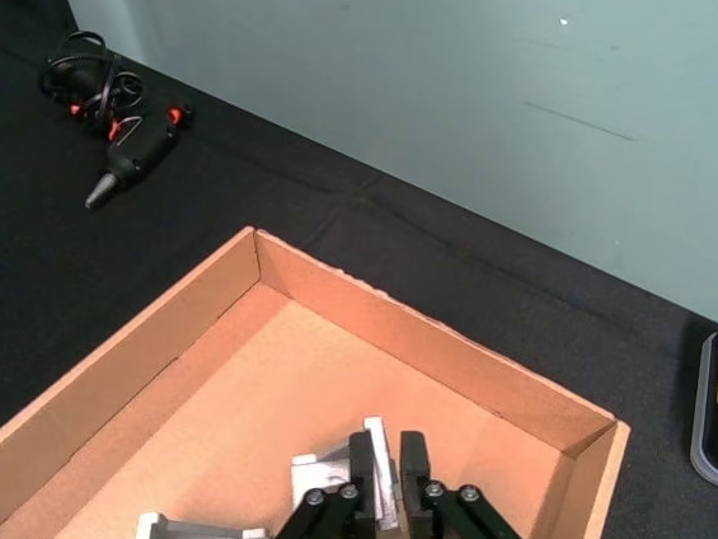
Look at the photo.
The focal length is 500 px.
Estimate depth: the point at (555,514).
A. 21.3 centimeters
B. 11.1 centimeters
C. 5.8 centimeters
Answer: A
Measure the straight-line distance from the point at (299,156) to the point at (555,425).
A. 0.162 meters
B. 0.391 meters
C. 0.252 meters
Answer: C
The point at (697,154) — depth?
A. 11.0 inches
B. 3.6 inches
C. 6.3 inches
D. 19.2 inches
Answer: D
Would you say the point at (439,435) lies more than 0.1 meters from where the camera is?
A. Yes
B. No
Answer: A
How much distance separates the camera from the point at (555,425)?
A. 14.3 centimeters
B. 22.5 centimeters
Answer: B
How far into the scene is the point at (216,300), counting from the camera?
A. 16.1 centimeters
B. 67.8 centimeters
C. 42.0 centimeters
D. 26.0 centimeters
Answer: D
